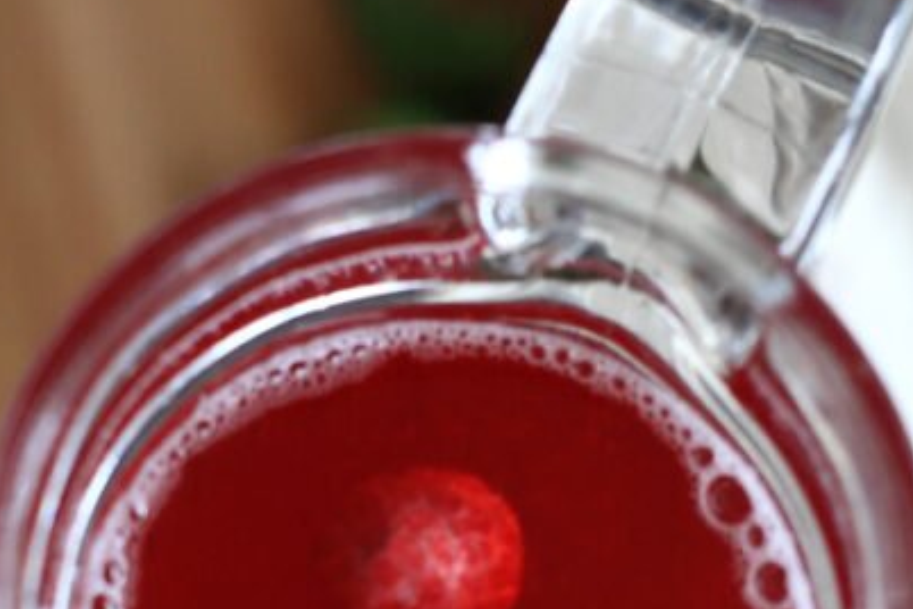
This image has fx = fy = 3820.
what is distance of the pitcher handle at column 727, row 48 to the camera 39.0 centimetres
